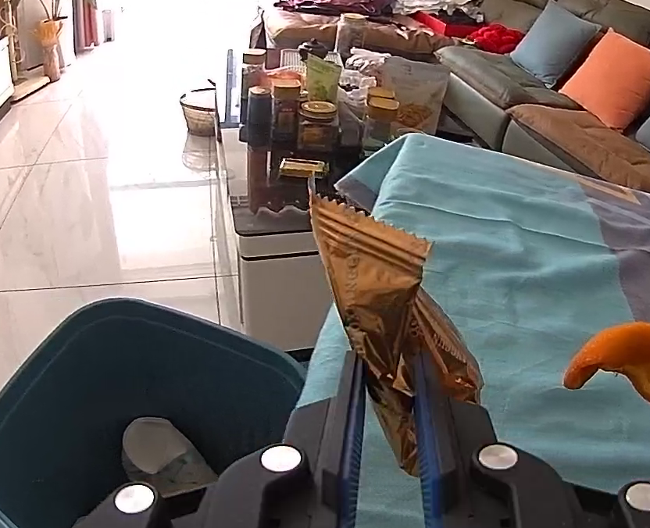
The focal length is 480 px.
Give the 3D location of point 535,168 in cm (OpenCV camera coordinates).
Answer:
(20.8, -9.5, 44.0)

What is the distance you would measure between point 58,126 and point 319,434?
98.37 inches

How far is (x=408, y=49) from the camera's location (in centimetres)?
221.7

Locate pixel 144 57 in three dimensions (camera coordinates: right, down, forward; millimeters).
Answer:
(-1280, -1390, 2938)

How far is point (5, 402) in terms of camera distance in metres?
0.244

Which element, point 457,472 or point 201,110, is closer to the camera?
point 457,472

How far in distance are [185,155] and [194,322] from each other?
1745 millimetres

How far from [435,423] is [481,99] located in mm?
2021

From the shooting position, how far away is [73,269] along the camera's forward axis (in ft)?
4.377

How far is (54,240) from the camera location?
142.0 centimetres

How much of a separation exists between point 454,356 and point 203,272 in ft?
4.338

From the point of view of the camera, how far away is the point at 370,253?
0.402 feet

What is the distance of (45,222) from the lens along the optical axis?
1.490m

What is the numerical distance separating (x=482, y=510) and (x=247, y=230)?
0.802 m

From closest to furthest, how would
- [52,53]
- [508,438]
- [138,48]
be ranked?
1. [508,438]
2. [52,53]
3. [138,48]

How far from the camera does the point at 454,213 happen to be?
35.1cm

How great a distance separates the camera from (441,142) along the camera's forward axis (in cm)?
46.0

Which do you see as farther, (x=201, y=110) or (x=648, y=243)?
(x=201, y=110)

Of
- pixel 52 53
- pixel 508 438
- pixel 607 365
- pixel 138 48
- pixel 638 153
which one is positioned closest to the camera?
pixel 607 365

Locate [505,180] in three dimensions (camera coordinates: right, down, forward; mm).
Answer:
(163, -75, 410)

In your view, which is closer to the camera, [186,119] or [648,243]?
[648,243]

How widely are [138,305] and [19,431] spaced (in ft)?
0.412

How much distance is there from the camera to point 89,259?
137.1cm
